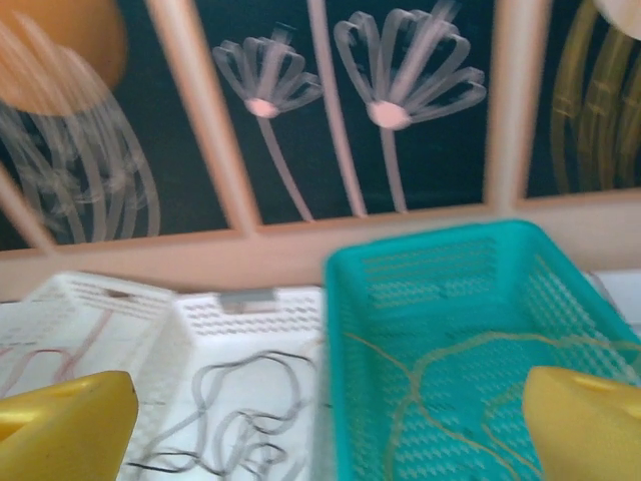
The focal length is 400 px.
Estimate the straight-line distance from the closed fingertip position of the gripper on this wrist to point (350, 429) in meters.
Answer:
0.25

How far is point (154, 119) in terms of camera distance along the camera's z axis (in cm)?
48.9

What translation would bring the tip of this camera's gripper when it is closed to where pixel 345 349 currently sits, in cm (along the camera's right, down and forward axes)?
(2.2, 6.9, 29.8)

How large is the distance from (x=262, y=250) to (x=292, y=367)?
0.605ft

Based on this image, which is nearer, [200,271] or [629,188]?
[629,188]

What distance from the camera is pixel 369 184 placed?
20.18 inches

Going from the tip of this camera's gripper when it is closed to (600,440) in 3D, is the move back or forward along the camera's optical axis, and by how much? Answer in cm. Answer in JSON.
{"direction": "back", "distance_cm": 2.4}

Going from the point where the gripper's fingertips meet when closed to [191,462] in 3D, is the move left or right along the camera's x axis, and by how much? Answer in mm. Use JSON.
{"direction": "left", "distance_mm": 139}

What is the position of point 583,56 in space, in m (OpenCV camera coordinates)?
(0.269, -0.192, 0.401)

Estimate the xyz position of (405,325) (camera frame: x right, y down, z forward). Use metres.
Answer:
(0.111, 0.105, 0.516)

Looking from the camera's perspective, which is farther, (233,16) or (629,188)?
(629,188)

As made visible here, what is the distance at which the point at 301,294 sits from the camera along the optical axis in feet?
1.60

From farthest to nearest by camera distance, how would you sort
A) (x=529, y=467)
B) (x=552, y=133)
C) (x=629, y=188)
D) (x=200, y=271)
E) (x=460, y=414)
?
1. (x=200, y=271)
2. (x=629, y=188)
3. (x=552, y=133)
4. (x=460, y=414)
5. (x=529, y=467)

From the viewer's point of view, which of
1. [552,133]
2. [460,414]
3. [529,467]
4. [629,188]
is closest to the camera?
[529,467]

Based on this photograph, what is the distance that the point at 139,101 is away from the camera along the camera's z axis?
477mm

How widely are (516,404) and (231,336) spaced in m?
0.35

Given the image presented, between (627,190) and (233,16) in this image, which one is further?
(627,190)

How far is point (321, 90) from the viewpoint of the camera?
0.45 meters

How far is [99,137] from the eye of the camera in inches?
20.10

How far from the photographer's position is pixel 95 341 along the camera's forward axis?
595mm

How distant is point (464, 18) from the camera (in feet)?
1.28

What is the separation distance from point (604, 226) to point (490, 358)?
242 mm

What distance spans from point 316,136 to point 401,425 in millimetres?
338

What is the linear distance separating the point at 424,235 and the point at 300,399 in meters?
0.24

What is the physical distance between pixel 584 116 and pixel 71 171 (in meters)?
0.65

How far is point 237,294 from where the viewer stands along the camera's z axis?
0.50m

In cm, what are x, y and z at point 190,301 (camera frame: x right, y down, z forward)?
(-16.8, 7.3, 51.1)
